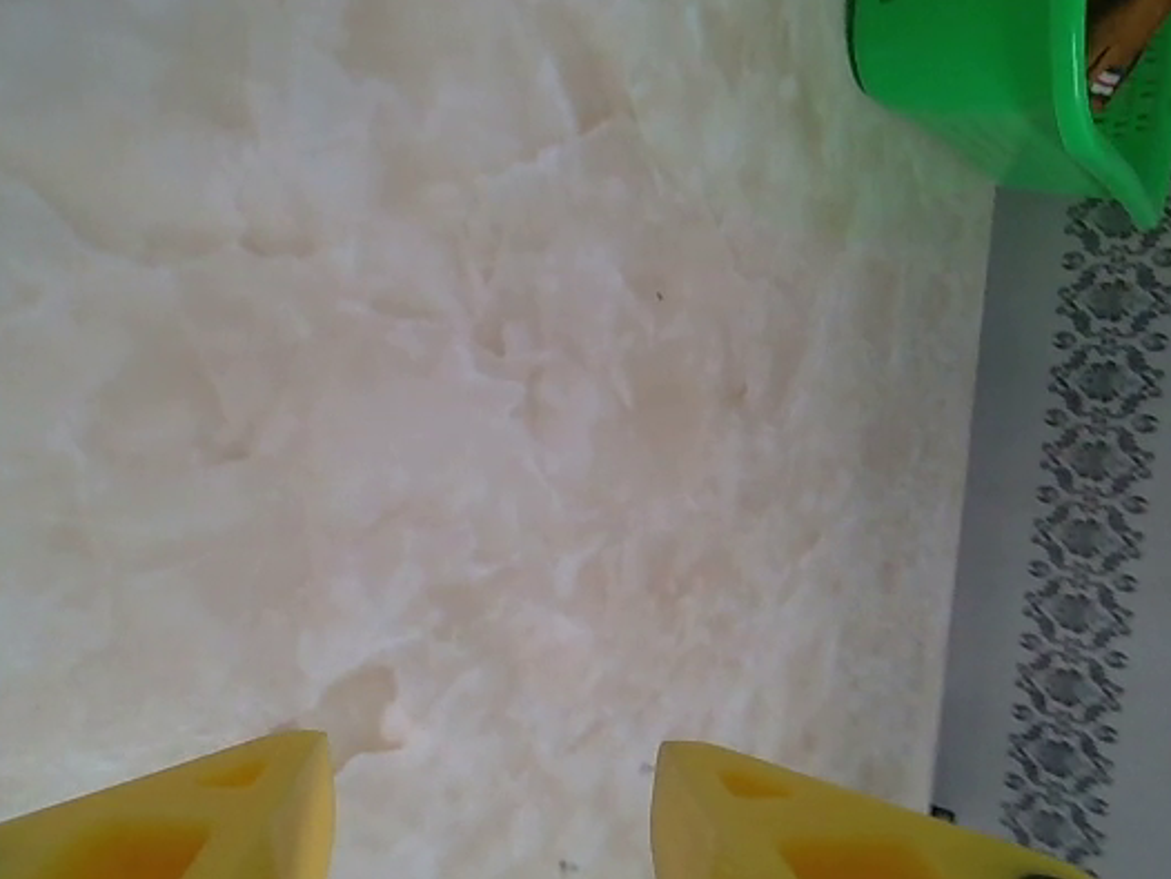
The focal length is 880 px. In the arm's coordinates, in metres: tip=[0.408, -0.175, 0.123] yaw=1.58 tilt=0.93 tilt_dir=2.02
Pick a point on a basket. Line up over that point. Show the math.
Basket: at (973, 52)
Spot straight below the gripper: (58, 602)
Gap right in the picture ≈ 0.346 m
Gap up in the picture ≈ 0.174 m
Picture right, in the arm's axes = (cos(yaw), sin(yaw)) = (cos(1.58), sin(1.58)) = (-0.009, 1.000)
Picture up, in the arm's axes = (-sin(yaw), cos(yaw)) = (-1.000, -0.009)
Move = gap right × picture right + gap up × picture up = 0.346 × (-0.009, 1.000) + 0.174 × (-1.000, -0.009) = (-0.177, 0.344) m
Target = tip + move = (0.408, -0.175) + (-0.177, 0.344) = (0.231, 0.169) m
Distance to move = √((-0.177)² + 0.344²) = 0.387 m
Lined up before moving (within 0.02 m)? 0.387 ≥ 0.02, so no
